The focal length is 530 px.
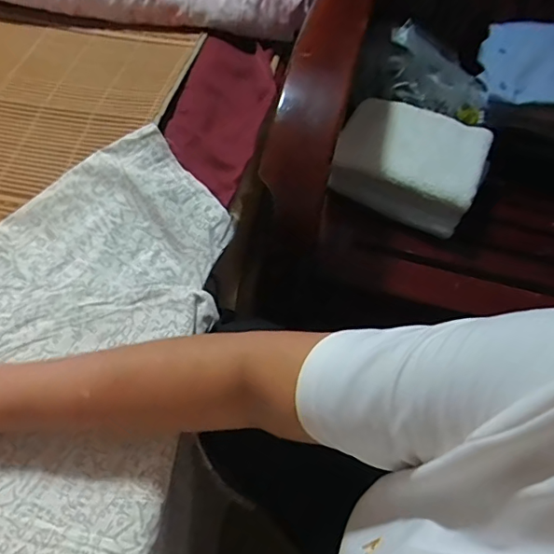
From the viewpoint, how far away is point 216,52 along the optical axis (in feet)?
2.344

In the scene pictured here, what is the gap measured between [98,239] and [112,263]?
32 mm

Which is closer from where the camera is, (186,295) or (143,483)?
(143,483)

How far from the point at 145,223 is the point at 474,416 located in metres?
0.411

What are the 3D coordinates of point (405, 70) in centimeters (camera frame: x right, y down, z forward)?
(20.7, -33.4, 85.7)

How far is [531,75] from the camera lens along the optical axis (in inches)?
30.16

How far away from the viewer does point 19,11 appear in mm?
754

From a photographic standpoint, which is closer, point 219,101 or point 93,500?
point 93,500

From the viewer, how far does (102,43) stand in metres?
0.722

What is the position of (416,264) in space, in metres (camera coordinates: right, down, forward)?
(0.191, -0.017, 0.724)

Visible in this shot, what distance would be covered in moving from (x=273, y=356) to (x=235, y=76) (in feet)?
1.504

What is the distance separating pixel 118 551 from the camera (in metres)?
0.415

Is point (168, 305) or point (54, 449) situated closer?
point (54, 449)

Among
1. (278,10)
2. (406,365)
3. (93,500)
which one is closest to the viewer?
(406,365)

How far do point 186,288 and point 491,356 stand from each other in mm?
333

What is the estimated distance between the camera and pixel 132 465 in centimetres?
45.1

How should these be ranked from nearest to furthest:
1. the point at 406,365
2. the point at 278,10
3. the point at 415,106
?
1. the point at 406,365
2. the point at 278,10
3. the point at 415,106

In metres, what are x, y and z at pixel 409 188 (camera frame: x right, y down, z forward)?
(0.177, -0.117, 0.705)

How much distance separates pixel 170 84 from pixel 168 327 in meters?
0.328

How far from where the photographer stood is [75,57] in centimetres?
70.3

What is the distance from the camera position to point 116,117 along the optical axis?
642mm

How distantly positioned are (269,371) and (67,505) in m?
0.204

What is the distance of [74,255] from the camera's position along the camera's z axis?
0.547m
